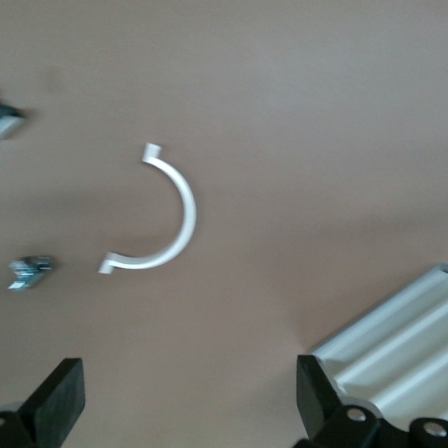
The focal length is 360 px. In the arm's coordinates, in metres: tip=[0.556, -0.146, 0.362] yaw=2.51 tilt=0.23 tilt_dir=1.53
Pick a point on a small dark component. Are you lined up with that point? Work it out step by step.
Small dark component: pixel (3, 119)
Where the gripper would land: (174, 201)
Gap right in the picture: about -0.206 m
Gap up in the picture: about 0.117 m
Picture right, in the arm's axes = (cos(yaw), sin(yaw)) = (cos(2.51), sin(2.51)) = (-0.807, 0.590)
Picture up, in the arm's axes = (-sin(yaw), cos(yaw)) = (-0.590, -0.807)
Move = gap right * picture right + gap up * picture up = -0.206 * (-0.807, 0.590) + 0.117 * (-0.590, -0.807) = (0.097, -0.216) m
Target = tip + move = (0.556, -0.146) + (0.097, -0.216) = (0.653, -0.362) m
Distance to move = sqrt(0.097^2 + (-0.216)^2) = 0.237 m
Lined up (within 0.02 m)? 0.237 >= 0.02, so no
